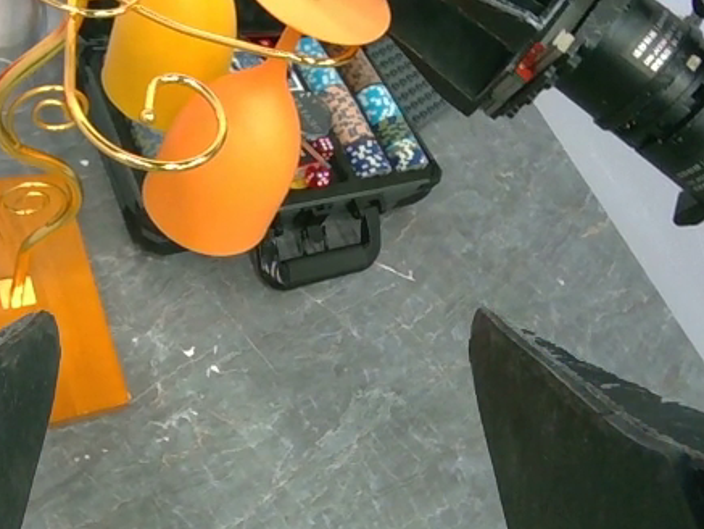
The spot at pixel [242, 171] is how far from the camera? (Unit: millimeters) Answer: It's about 369 millimeters away.
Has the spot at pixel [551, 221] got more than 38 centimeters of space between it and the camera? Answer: Yes.
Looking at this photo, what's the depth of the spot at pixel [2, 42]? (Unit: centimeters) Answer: 61.6 centimeters from the camera.
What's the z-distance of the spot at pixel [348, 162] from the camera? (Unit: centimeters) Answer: 68.8 centimeters or so.
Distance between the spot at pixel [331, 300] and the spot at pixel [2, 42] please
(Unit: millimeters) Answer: It's about 395 millimeters.
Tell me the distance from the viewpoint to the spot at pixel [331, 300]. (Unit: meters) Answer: It's 0.663 meters away.
